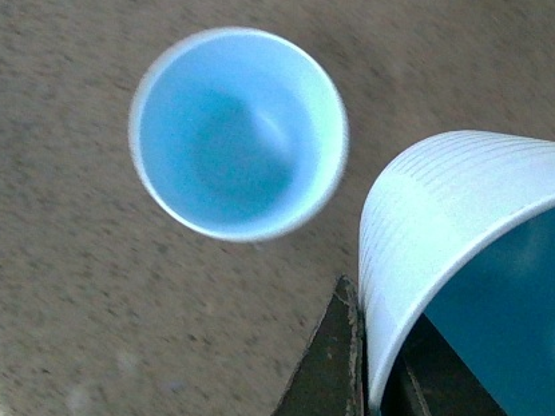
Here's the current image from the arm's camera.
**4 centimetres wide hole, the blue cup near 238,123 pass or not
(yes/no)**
No.

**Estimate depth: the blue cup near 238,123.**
About 27.1 centimetres.

